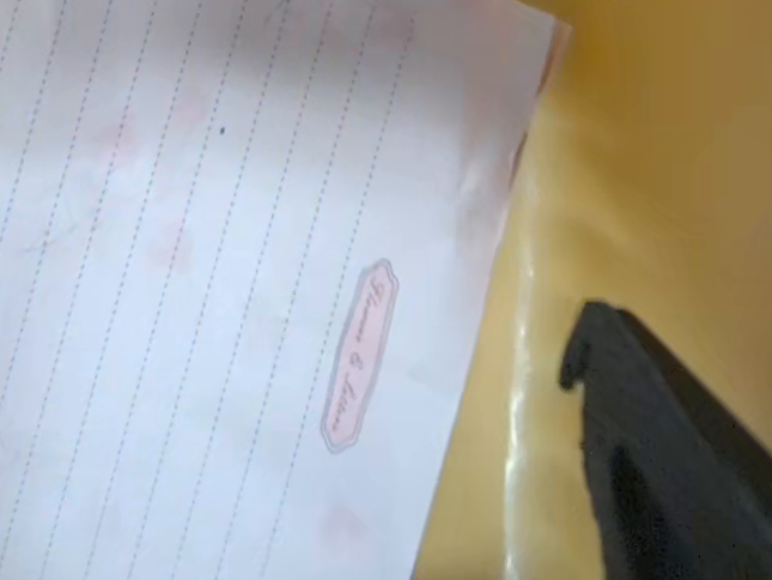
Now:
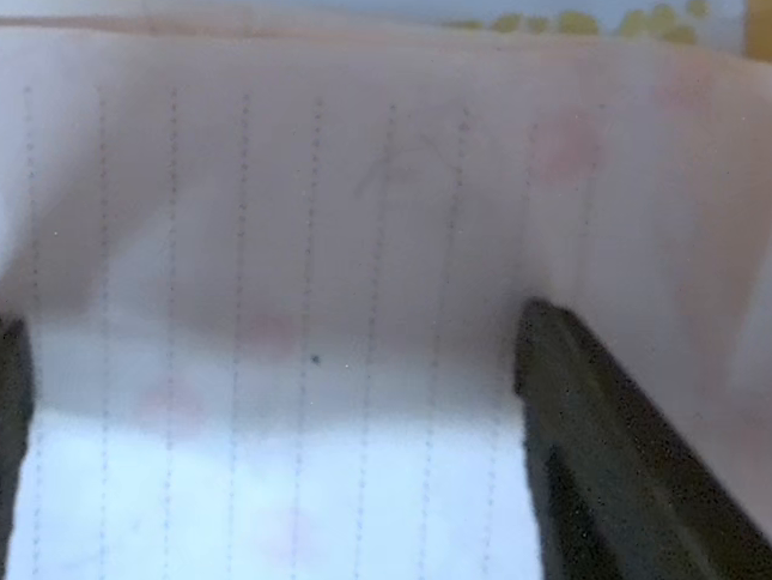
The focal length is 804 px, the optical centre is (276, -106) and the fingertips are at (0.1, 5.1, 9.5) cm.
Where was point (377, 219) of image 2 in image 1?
[275, 40]
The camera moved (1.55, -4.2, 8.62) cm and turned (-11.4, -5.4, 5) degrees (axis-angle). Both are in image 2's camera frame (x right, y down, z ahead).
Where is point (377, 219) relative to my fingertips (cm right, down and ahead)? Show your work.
Same point in image 1: (275, 40)
Lens distortion: small
With the camera's turn undone = (275, 40) rotated by (11.4, 5.4, -5) degrees = (356, -125)
Shift in y = -125 − 219 = -344 px
Pixels from centre = -125 − (-106) = -19 px
Depth = (focal length × move down − pixels from centre × move ahead) / shift = (804 × (-4.2) − (-19) × 8.62) / (-344) = (-3376.8 − (-163.78)) / (-344) = -3213.02 / (-344) = 9.3 cm
Right of the camera ≈ 1.2 cm
Down from the camera ≈ 3.5 cm
Offset = (right, down, depth) − fingertips = (1.2, 3.5, 9.3) − (0.1, 5.1, 9.5) = (1.1, -1.6, -0.2) cm
Between the fingers? maybe
